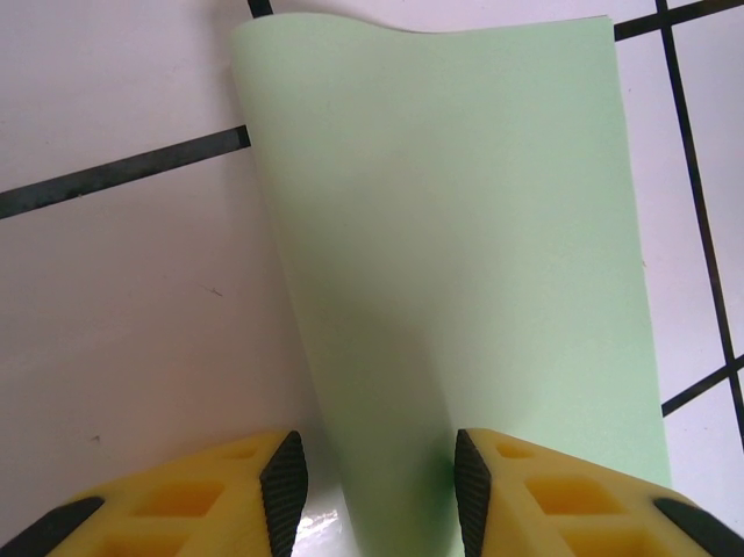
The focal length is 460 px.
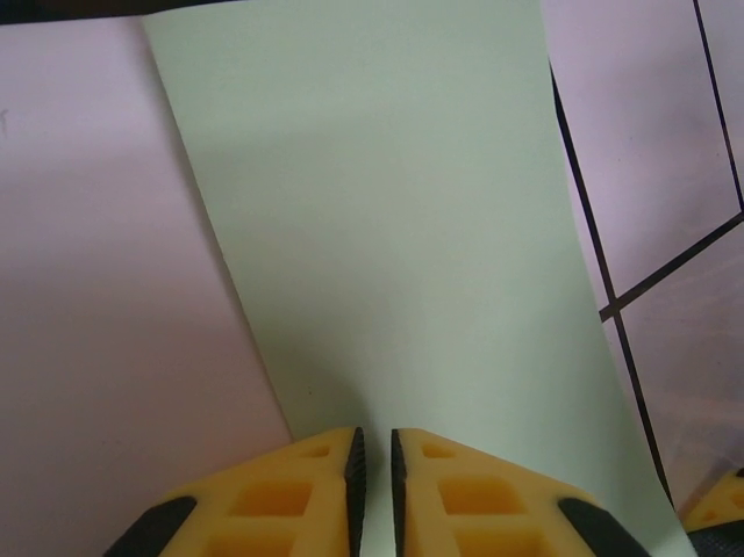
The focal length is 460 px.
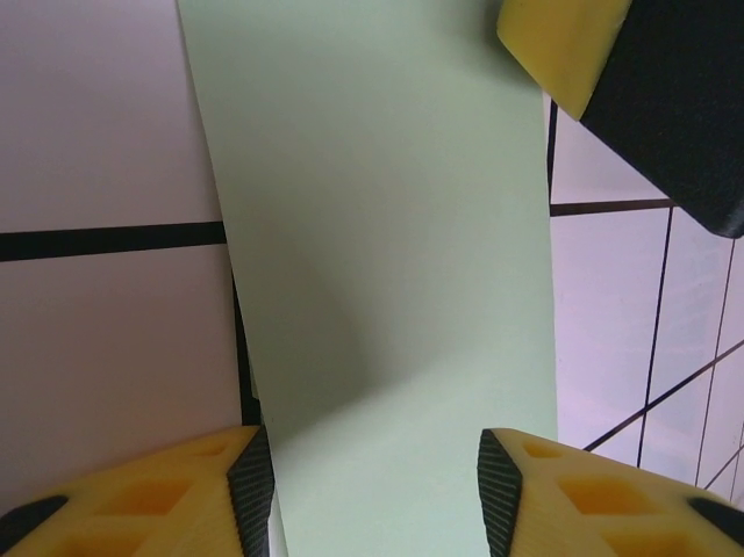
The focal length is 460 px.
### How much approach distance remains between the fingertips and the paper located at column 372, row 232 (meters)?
0.028 metres.

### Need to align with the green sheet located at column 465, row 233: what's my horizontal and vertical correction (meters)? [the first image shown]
0.019 metres to the right, 0.037 metres up.

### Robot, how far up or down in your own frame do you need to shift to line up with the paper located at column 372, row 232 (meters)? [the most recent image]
0.036 metres up.

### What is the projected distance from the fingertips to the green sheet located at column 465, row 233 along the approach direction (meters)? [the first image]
0.026 metres.

